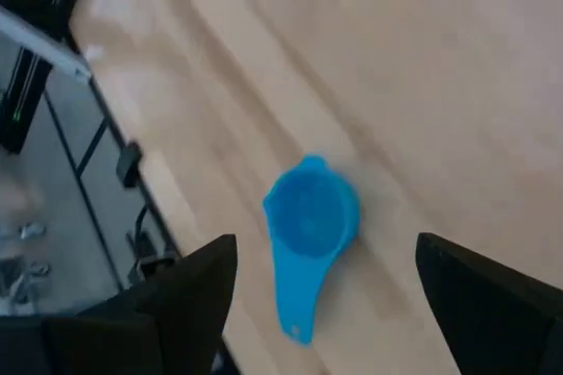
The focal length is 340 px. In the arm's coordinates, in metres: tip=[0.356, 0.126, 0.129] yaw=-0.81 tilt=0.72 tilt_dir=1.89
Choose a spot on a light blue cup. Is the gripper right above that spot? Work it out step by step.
Light blue cup: pixel (310, 203)
Going straight down, the gripper lands at: (438, 207)
Gap right in the picture ≈ -0.083 m
Gap up in the picture ≈ -0.001 m
Picture right, in the arm's axes = (cos(yaw), sin(yaw)) = (cos(-0.81), sin(-0.81)) = (0.689, -0.724)
Picture up, in the arm's axes = (-sin(yaw), cos(yaw)) = (0.724, 0.689)
Move = gap right × picture right + gap up × picture up = -0.083 × (0.689, -0.724) + (-0.001) × (0.724, 0.689) = (-0.058, 0.059) m
Target = tip + move = (0.356, 0.126) + (-0.058, 0.059) = (0.298, 0.185) m
Length of the move = √((-0.058)² + 0.059²) = 0.083 m
Lined up (within 0.02 m)? 0.083 ≥ 0.02, so no
